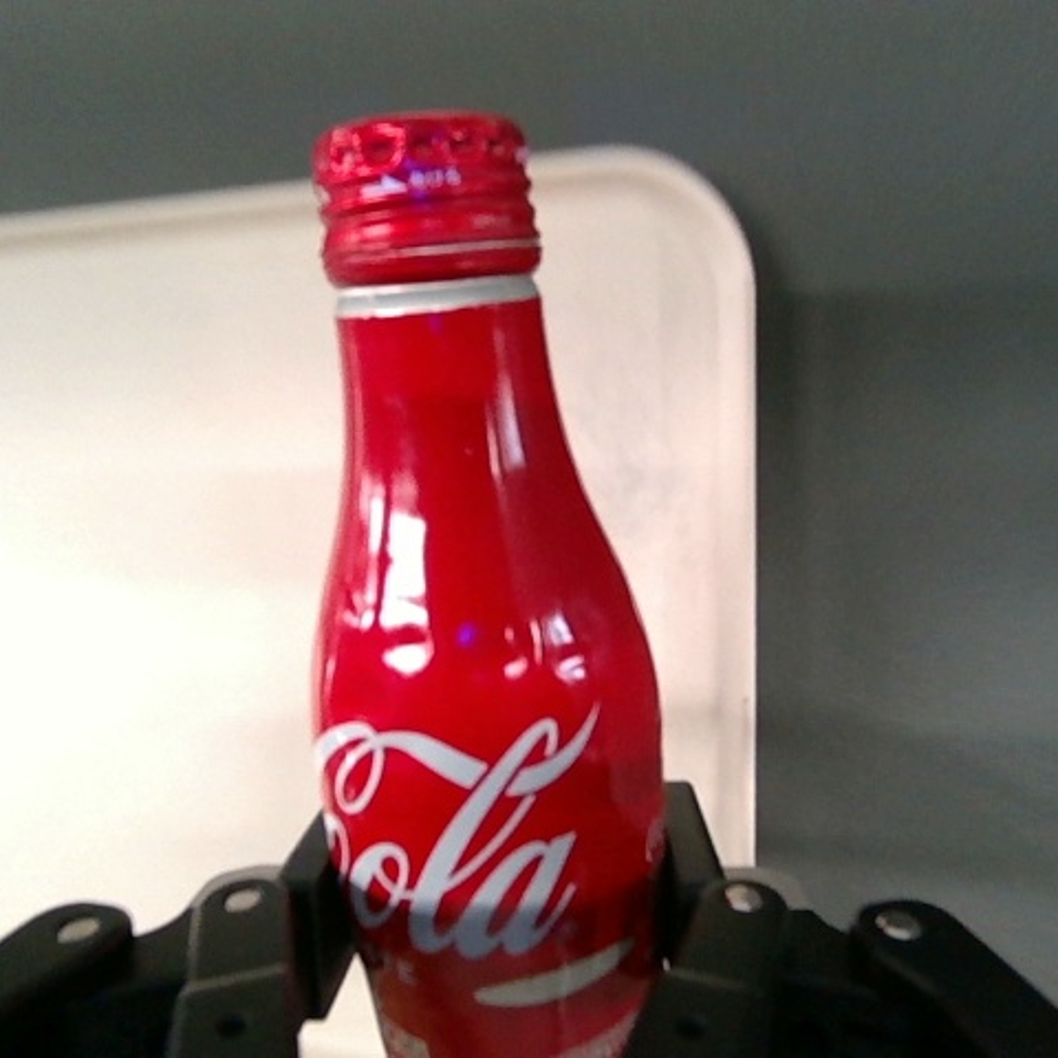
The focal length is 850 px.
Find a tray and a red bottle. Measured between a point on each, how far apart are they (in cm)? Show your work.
Tray: at (95, 446), depth ≈ 26.8 cm
Red bottle: at (488, 717), depth ≈ 10.4 cm
Gap across the image ≈ 14.7 cm
Depth gap = 26.8 − 10.4 = 16.4 cm
Distance = √(gap across the image² + depth gap²) = √(14.7² + 16.4²) = 22.0 cm
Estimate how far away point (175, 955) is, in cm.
10.2
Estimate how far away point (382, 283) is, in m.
0.102
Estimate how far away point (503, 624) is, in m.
0.104
